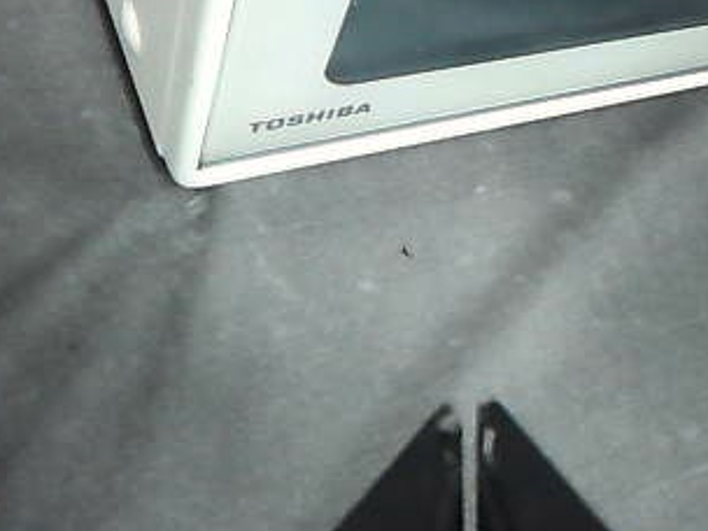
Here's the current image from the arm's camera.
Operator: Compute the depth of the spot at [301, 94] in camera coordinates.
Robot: approx. 0.320 m
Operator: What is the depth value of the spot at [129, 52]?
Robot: approx. 0.352 m
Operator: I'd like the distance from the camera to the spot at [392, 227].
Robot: approx. 0.391 m
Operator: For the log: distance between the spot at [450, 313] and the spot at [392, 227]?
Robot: approx. 0.039 m
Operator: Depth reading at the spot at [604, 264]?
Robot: approx. 0.404 m
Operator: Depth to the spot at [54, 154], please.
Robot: approx. 0.374 m
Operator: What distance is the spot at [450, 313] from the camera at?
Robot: approx. 0.381 m
